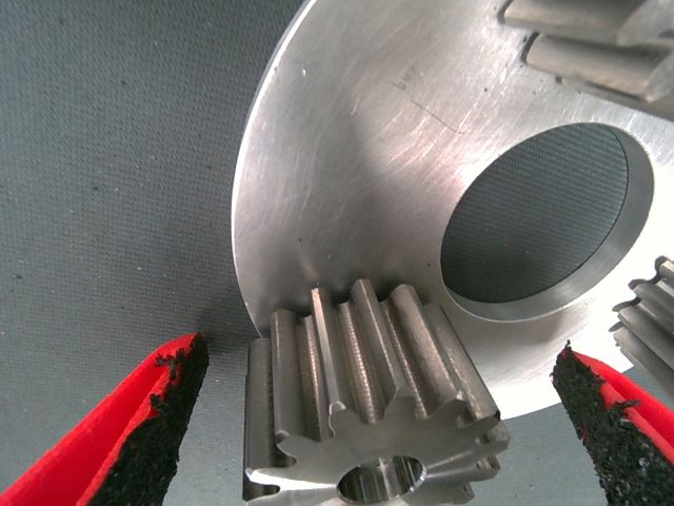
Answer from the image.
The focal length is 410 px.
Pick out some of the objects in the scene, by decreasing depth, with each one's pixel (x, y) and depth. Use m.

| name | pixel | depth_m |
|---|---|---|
| silver metal gear | [645, 332] | 0.101 |
| round metal plate | [370, 121] | 0.071 |
| silver metal gear | [362, 399] | 0.071 |
| silver metal gear | [619, 51] | 0.058 |

